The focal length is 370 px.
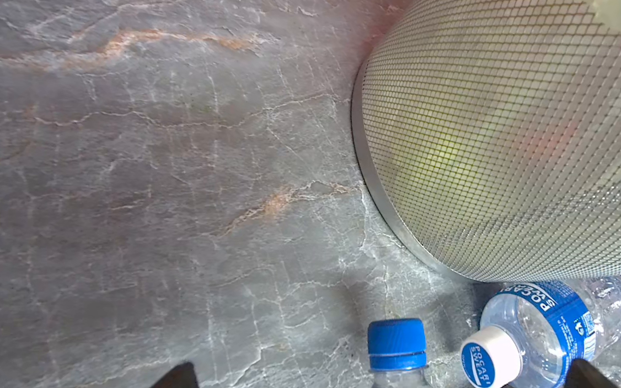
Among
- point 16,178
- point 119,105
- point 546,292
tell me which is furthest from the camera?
point 546,292

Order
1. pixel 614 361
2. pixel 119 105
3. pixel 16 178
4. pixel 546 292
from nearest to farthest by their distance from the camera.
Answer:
pixel 16 178
pixel 119 105
pixel 546 292
pixel 614 361

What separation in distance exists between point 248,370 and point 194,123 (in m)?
0.125

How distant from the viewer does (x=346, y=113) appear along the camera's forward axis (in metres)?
0.270

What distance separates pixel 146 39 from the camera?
0.732 ft

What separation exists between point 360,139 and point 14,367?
0.197m

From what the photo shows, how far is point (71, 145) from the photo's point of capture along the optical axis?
0.641ft

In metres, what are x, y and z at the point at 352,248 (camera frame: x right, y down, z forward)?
(0.029, 0.032, 0.240)

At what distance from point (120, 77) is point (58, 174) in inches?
2.14

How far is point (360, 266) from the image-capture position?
0.786 ft

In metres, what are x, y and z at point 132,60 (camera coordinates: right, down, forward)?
(-0.092, -0.068, 0.217)

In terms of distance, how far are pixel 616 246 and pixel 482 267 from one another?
84 mm

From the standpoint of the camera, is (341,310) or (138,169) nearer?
(138,169)

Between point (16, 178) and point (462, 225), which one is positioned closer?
point (16, 178)

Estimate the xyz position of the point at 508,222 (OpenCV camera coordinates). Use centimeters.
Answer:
(10.9, 1.5, 18.9)

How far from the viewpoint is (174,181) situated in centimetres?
20.9

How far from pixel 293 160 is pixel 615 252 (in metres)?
0.183

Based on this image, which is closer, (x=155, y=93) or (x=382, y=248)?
(x=155, y=93)

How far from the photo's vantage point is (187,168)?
213 millimetres

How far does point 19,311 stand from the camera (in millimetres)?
173

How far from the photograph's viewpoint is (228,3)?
0.252 metres

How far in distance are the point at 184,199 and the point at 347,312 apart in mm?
109

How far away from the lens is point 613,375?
0.270m
